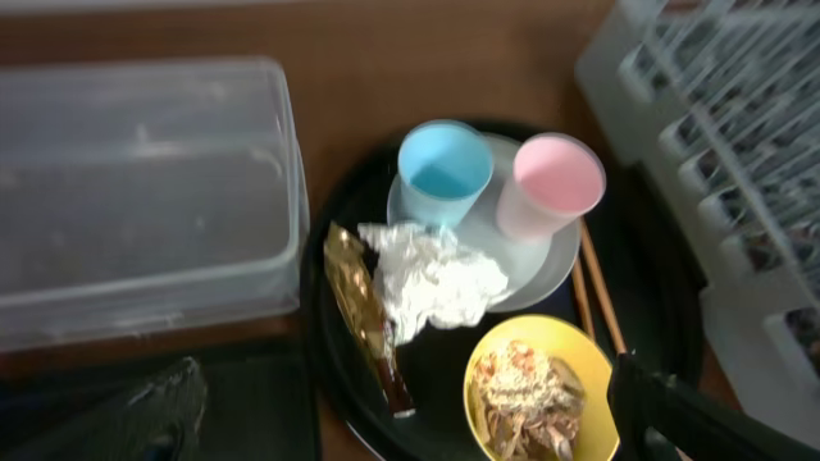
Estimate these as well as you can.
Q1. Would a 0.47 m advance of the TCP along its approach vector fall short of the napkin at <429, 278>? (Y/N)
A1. N

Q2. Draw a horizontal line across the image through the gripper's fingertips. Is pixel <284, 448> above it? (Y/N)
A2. N

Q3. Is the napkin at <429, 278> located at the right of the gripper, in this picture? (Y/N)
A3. Y

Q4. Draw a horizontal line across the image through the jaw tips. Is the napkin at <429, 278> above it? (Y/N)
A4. Y

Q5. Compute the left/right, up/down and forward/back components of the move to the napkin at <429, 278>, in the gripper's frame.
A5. 0.015 m to the right, 0.110 m down, 0.215 m forward

